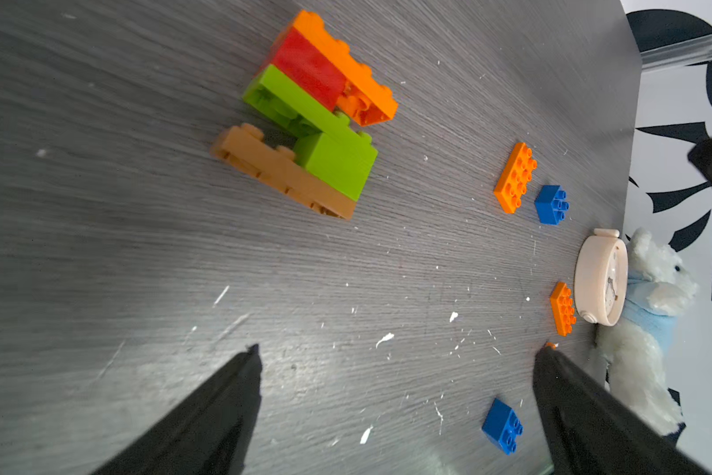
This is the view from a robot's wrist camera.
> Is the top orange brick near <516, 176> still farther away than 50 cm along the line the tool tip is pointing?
Nope
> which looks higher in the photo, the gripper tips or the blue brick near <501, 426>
The gripper tips are higher in the photo.
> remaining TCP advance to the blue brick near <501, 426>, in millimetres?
About 103 mm.
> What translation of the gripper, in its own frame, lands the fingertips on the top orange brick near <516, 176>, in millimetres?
Go 124 mm right, 22 mm down and 210 mm forward.
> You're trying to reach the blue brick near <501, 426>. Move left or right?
Right.
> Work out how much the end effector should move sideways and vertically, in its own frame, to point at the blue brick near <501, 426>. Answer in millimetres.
To center the blue brick near <501, 426> on the tool axis, the gripper moves 108 mm right and 225 mm down.
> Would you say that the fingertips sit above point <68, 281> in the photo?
Nope.
